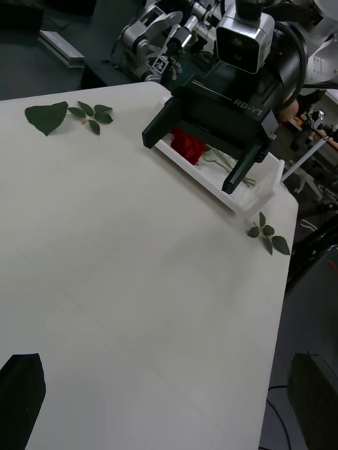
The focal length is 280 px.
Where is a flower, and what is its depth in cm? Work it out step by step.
Pixel: (191, 149)
Edges: (174, 137), (201, 155)
Size in pixels = sqrt((201 - 174)**2 + (155 - 137)**2) = 32 px
Real size ~ 8.6 cm
Distance = focal length * real size / size in pixels = 280 * 8.6 / 32 = 75.2 cm
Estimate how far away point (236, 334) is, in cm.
48.5
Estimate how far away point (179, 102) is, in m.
0.315
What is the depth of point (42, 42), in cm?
240.7
